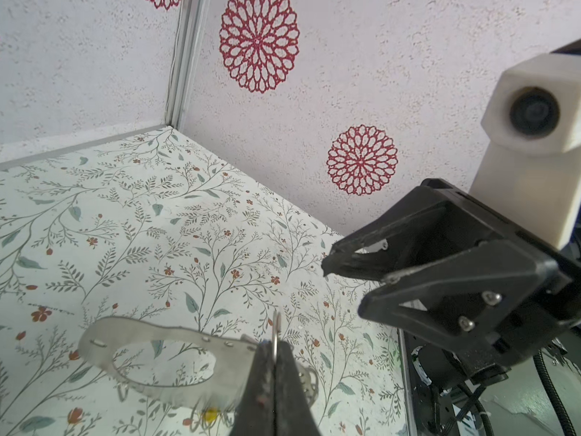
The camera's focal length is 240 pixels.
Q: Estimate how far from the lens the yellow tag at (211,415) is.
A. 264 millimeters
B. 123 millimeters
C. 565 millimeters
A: A
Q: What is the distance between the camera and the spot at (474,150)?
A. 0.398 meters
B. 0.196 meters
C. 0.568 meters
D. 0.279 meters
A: C
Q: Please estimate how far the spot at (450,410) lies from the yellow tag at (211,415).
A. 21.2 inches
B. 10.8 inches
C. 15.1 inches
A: C
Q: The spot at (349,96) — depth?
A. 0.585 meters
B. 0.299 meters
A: A
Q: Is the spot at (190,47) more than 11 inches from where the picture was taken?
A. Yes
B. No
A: A
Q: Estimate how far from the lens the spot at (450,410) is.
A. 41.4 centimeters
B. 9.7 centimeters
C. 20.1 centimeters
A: A
